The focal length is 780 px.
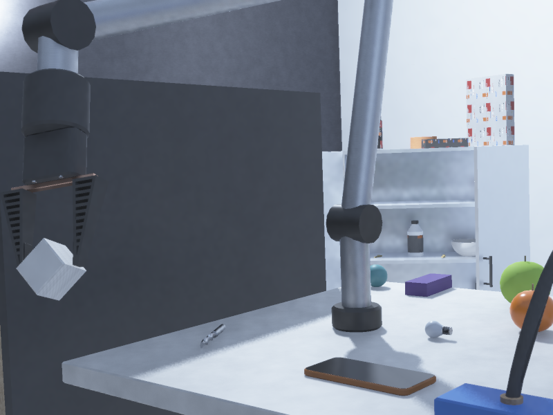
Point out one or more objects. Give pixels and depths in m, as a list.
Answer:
- block (50,270): 0.800 m
- phone (370,375): 0.918 m
- bulb (437,329): 1.113 m

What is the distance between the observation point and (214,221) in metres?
1.458

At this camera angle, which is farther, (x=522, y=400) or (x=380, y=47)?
(x=380, y=47)

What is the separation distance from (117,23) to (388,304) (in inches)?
28.06

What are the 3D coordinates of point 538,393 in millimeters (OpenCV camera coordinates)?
(289, 205, 858)

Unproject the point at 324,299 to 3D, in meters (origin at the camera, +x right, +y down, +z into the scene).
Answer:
(0.090, 0.172, 1.455)

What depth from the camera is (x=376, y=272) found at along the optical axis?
1.543 metres

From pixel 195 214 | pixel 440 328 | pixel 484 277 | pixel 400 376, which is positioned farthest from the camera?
pixel 484 277

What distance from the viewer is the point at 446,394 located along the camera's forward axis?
2.424 feet

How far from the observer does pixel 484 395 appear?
0.733 metres

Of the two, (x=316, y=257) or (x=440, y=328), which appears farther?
(x=316, y=257)

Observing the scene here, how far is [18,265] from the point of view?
2.731 feet

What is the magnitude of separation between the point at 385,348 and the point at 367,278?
0.144 metres

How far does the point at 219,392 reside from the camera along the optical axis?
0.901m

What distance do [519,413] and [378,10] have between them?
72.2cm

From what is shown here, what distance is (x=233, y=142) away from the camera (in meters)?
1.496

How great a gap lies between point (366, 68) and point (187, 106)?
0.359 metres

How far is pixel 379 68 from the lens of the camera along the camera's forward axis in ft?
3.949
